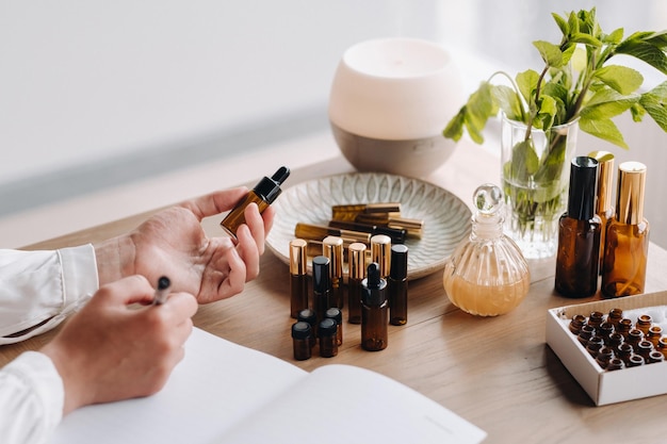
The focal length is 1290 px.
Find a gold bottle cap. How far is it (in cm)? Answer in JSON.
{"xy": [630, 193], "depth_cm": 117.6}
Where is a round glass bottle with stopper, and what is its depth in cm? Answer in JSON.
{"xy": [487, 262], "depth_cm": 118.4}
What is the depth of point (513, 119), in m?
1.28
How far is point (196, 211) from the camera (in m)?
1.27
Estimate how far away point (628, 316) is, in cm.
115.1
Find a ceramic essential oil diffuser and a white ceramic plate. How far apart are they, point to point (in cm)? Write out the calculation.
Ceramic essential oil diffuser: pixel (394, 105), depth: about 140.0 cm
White ceramic plate: pixel (377, 190), depth: about 142.1 cm
Gap across the image: about 9.3 cm
Depth gap = 142.1 - 140.0 = 2.1 cm
Total distance = sqrt(gap across the image^2 + depth gap^2) = sqrt(9.3^2 + 2.1^2) = 9.5 cm
